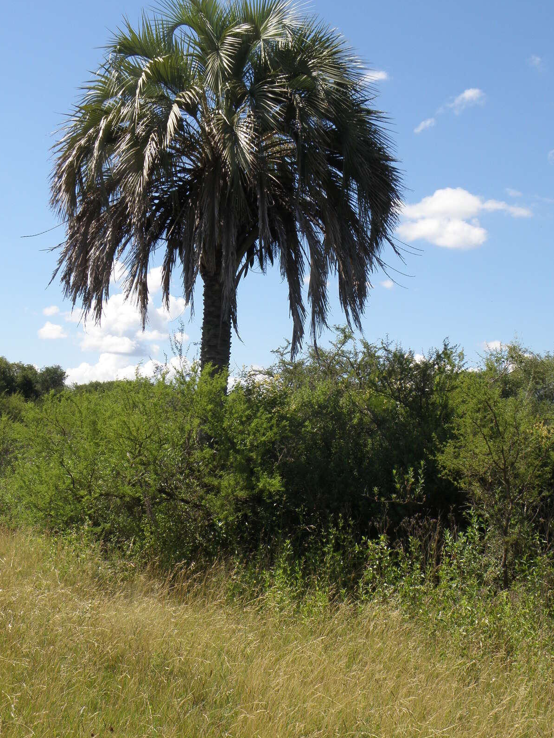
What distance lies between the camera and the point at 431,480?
832 cm

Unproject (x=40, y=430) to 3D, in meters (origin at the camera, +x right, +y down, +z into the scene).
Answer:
(-3.27, 0.84, 9.12)

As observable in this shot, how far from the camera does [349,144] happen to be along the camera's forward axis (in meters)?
8.96

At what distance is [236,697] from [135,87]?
7864mm

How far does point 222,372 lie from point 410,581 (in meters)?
3.42

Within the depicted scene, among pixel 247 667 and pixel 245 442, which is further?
pixel 245 442

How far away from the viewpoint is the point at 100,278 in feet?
31.1

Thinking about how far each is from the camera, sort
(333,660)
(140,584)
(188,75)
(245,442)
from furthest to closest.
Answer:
1. (188,75)
2. (245,442)
3. (140,584)
4. (333,660)

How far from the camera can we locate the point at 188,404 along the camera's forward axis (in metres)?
7.76

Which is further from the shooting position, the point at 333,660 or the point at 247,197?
the point at 247,197

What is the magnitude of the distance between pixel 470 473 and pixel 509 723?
351 cm

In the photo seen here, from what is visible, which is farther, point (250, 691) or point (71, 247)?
point (71, 247)

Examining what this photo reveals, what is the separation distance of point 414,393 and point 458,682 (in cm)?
513

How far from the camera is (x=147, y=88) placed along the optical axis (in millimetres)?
8806

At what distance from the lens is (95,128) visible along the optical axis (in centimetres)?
922

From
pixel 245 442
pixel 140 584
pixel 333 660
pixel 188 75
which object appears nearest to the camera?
pixel 333 660

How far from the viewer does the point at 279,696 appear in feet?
13.4

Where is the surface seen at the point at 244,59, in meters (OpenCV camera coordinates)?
(-0.45, -4.26, 8.90)

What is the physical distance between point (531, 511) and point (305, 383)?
4.03m

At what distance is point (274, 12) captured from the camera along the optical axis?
29.5 feet

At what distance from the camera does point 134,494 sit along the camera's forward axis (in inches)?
299

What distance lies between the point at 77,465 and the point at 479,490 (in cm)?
461

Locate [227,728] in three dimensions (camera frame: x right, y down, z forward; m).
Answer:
(-0.28, 2.00, 3.80)
